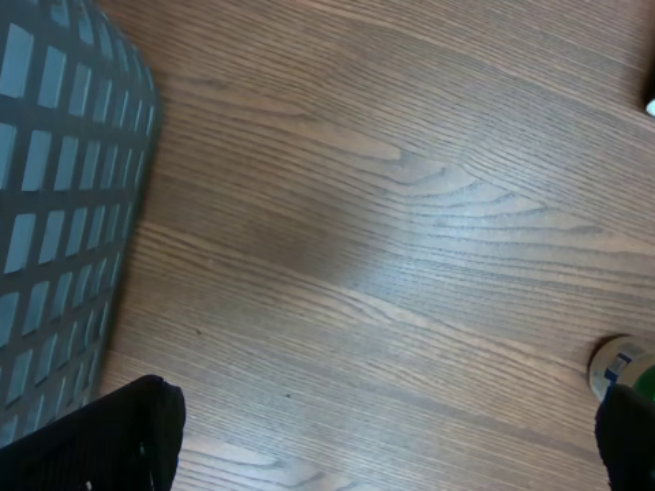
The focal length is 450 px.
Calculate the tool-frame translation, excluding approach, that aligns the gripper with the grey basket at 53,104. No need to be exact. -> Left by 14 cm, up by 4 cm.
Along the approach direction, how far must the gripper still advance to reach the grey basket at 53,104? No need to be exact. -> 12 cm.
